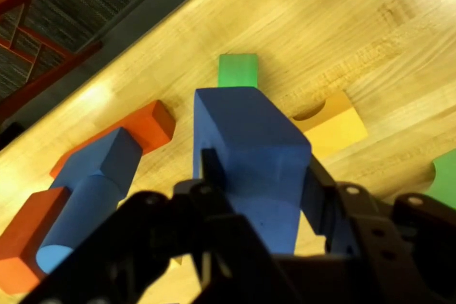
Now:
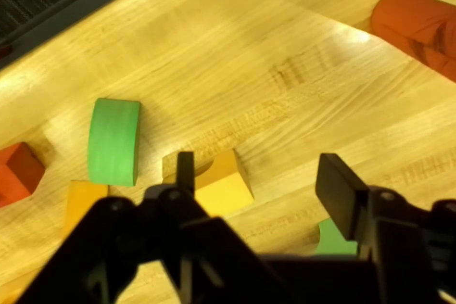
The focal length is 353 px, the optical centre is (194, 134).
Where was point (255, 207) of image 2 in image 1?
[366, 146]
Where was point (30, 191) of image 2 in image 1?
[169, 138]
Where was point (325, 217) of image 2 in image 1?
[439, 154]
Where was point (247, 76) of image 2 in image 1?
[357, 17]
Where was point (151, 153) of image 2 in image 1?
hidden
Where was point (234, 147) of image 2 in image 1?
[344, 88]
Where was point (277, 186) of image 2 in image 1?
[387, 125]
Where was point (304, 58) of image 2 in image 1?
out of view
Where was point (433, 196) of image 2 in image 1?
out of view
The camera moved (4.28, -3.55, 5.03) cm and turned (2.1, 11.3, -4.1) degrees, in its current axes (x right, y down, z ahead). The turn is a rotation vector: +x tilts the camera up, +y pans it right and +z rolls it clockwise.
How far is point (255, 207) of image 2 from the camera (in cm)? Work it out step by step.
Same point in image 1: (366, 146)
Lens distortion: small
Without the rotation = (366, 146) rotated by (-2.1, -11.3, 4.1) degrees = (285, 167)
Parallax in y = 167 - 207 = -40 px
Pixels from centre = 167 - 134 = 33 px
Depth = (focal length * move down - pixels from centre * move ahead) / parallax = (353 * (-3.55) - 33 * 5.03) / (-40) = (-1253.15 - 165.99) / (-40) = -1419.14 / (-40) = 35.5 cm
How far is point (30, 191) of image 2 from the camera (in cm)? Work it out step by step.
Same point in image 1: (169, 138)
Lens distortion: small
Without the rotation = (169, 138) rotated by (-2.1, -11.3, 4.1) degrees = (96, 147)
Parallax in x = 96 - 30 = 66 px
Pixels from centre = 96 - 194 = -98 px
Depth = (focal length * move right - pixels from centre * move ahead) / parallax = (353 * 4.28 - (-98) * 5.03) / 66 = (1510.84 - (-492.94)) / 66 = 2003.78 / 66 = 30.4 cm
